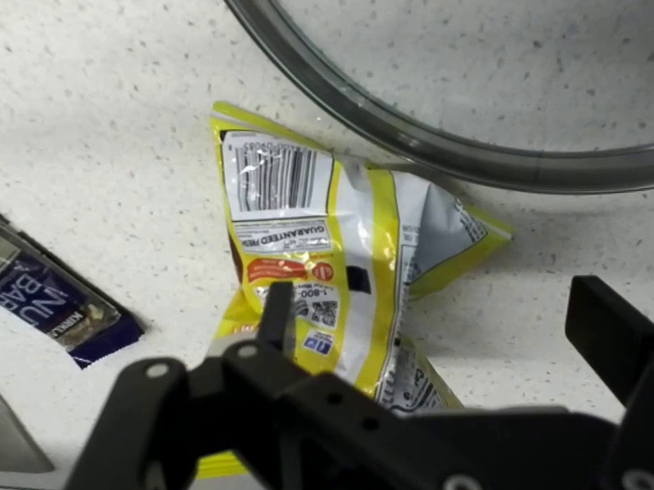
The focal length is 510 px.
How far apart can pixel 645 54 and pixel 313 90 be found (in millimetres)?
116

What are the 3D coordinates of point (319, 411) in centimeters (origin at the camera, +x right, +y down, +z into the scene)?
(-0.1, 2.8, 8.7)

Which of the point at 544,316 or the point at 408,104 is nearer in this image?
the point at 408,104

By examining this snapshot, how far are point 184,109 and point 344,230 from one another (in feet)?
0.283

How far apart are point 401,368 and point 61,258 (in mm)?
190

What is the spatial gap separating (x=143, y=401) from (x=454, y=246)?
13.6 cm

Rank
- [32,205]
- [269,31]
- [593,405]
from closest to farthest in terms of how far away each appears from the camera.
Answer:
[269,31] → [32,205] → [593,405]

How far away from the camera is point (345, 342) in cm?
18.5

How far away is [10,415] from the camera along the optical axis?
1.247 ft

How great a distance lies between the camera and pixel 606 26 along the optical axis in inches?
6.64

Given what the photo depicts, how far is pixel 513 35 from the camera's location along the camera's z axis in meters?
0.174

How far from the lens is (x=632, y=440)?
0.076m

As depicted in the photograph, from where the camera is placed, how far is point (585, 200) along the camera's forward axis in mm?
213

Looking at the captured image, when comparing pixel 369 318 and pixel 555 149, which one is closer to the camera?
pixel 369 318

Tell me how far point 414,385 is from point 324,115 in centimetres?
11.2

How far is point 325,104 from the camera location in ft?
0.605

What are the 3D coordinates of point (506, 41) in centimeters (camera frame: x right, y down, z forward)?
(6.3, -7.1, 17.6)

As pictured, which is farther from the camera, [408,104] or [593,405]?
[593,405]

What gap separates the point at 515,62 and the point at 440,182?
2.17 inches

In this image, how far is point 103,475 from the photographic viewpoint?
79 mm

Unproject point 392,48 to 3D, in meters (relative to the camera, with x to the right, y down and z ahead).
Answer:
(0.024, -0.071, 0.182)

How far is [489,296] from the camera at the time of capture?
25.4 cm

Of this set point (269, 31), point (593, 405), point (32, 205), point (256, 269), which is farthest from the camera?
point (593, 405)
